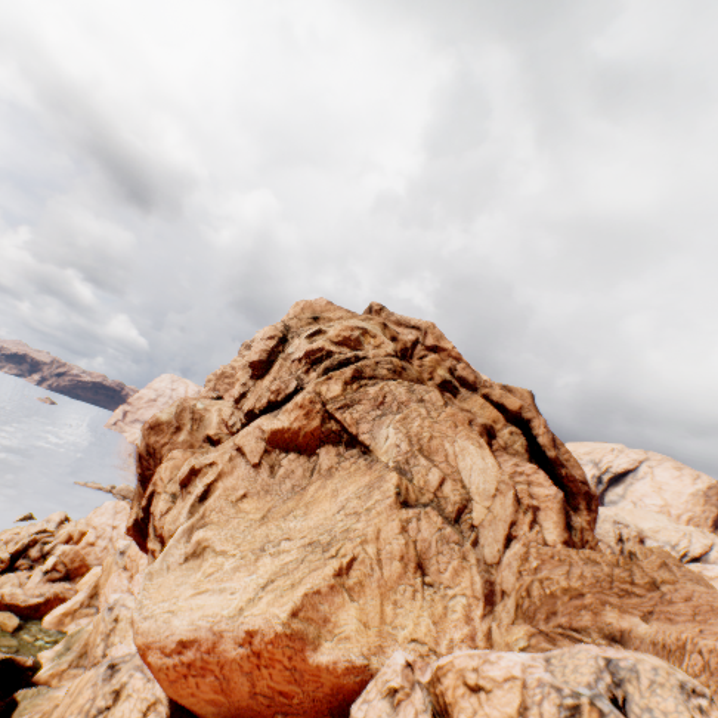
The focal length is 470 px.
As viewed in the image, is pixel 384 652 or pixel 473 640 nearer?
pixel 384 652

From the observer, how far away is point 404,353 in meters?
37.1

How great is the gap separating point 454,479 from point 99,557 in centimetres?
4639

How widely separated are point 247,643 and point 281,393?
14.3 metres

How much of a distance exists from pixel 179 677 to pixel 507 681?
13.6 m

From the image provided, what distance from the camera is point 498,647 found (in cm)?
2353

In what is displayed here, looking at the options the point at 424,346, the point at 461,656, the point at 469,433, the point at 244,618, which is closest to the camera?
the point at 461,656

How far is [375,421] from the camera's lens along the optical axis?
29725mm

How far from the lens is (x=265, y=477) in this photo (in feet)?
91.0

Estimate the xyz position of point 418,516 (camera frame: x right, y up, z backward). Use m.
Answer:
(3.07, -8.54, -25.85)

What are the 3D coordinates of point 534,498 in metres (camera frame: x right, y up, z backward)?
(11.27, -9.29, -32.35)

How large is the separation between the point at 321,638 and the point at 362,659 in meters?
1.99

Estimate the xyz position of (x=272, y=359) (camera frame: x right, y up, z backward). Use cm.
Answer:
(-618, -23, -3278)

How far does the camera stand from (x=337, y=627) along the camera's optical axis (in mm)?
21501

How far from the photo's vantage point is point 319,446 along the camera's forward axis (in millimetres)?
29114

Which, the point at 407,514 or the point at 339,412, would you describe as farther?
the point at 339,412

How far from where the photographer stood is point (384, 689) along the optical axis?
2001 cm

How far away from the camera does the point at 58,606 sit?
149 ft

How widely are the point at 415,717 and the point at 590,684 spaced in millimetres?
6480

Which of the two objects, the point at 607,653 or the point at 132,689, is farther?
the point at 132,689

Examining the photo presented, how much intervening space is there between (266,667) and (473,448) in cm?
1709

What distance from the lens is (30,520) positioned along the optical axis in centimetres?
6698

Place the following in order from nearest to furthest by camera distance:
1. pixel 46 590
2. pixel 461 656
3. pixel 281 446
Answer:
1. pixel 461 656
2. pixel 281 446
3. pixel 46 590
